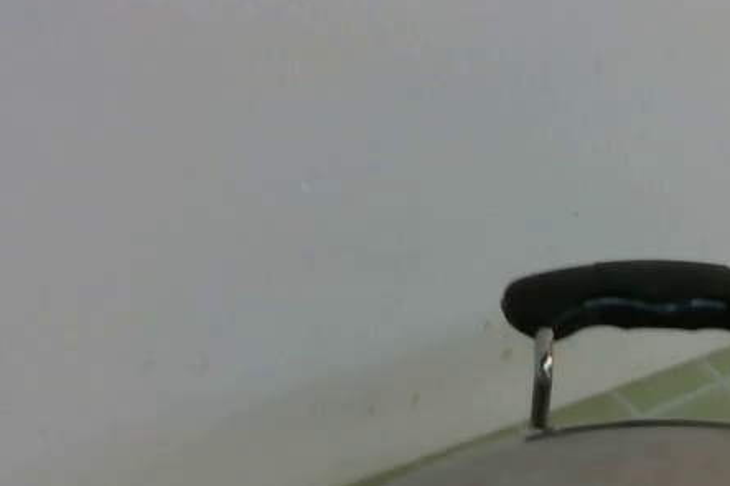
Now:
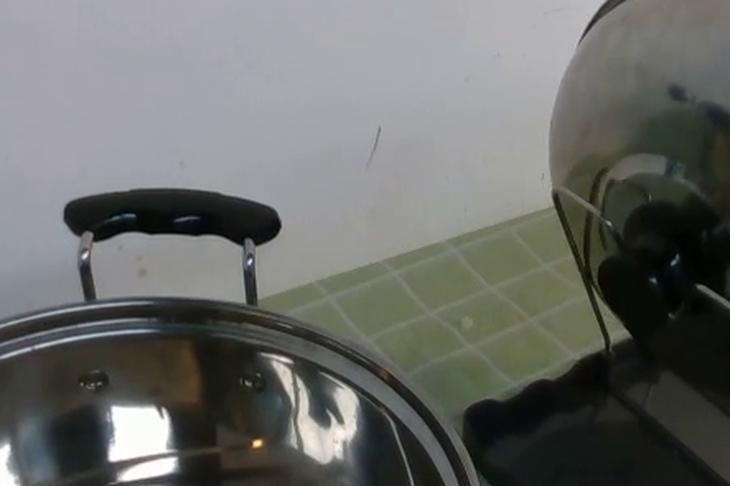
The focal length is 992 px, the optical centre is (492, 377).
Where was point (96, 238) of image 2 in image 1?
[556, 337]
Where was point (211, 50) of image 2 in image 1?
[654, 63]
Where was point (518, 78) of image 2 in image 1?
out of view
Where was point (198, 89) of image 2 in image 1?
[629, 118]
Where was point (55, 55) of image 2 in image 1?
[471, 76]
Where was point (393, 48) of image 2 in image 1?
out of view
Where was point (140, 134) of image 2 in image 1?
[553, 181]
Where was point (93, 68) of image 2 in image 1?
[513, 93]
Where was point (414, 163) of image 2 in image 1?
out of view
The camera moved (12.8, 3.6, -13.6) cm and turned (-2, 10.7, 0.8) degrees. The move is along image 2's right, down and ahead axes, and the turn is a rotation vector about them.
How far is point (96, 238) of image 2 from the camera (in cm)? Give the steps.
In image 1: (556, 337)
Lens distortion: small
With the camera's turn undone = (556, 337) rotated by (2, -10.7, -0.8) degrees = (369, 302)
Shift in x = 369 − 96 = 273 px
Pixels from centre = 369 − 492 = -123 px
Depth = (focal length × move right − pixels from centre × move ahead) / shift = (992 × 12.8 − (-123) × (-13.6)) / 273 = (12697.6 − 1672.8) / 273 = 11024.8 / 273 = 40.4 cm
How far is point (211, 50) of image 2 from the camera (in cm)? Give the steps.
In image 1: (654, 63)
Lens distortion: small
With the camera's turn undone = (654, 63) rotated by (2, -10.7, -0.8) degrees = (463, 28)
Shift in x = 463 − 211 = 252 px
Pixels from centre = 463 − 492 = -29 px
Depth = (focal length × move right − pixels from centre × move ahead) / shift = (992 × 12.8 − (-29) × (-13.6)) / 252 = (12697.6 − 394.4) / 252 = 12303.2 / 252 = 48.8 cm
